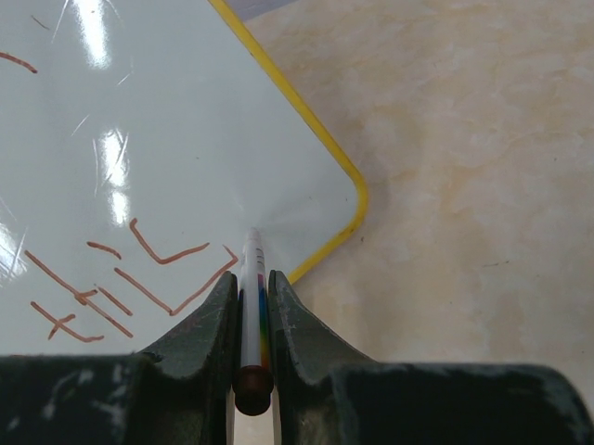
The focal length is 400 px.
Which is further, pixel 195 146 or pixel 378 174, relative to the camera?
pixel 378 174

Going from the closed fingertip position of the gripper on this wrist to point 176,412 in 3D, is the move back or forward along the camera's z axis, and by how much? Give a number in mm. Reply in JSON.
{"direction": "back", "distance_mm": 100}

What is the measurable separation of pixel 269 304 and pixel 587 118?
224 mm

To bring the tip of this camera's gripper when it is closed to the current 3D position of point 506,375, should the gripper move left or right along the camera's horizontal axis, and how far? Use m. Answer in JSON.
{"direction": "right", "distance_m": 0.033}

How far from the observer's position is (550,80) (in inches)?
9.95

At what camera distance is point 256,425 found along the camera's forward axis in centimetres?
24.3

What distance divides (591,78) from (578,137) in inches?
1.57

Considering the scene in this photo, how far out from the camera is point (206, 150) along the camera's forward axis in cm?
21.0

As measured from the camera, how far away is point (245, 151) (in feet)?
0.702

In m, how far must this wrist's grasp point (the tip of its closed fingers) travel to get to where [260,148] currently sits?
0.091

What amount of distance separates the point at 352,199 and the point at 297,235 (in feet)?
0.123

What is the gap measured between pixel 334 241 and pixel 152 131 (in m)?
0.117

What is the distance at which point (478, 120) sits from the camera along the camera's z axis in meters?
0.261

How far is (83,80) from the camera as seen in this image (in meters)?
0.188

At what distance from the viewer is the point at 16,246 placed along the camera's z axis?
0.672 ft

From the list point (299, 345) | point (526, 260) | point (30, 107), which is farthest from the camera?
point (526, 260)

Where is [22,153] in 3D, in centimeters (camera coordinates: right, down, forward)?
(-13.9, -3.5, 19.2)

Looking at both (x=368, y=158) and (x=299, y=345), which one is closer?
(x=299, y=345)

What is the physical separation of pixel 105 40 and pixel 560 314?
25.8 cm

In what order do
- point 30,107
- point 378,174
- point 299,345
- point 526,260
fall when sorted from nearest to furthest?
point 299,345 < point 30,107 < point 526,260 < point 378,174

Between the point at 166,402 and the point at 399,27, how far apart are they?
335mm

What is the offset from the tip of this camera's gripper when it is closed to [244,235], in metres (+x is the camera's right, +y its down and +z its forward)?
(-0.015, -0.014, 0.080)

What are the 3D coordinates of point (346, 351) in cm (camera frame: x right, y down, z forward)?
(1.0, 2.5, 7.9)

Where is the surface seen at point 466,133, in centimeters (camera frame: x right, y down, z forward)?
(10.6, -5.6, 26.1)

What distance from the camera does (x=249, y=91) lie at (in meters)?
0.205

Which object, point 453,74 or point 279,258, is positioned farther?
point 453,74

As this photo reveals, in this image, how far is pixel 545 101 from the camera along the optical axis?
24.9 centimetres
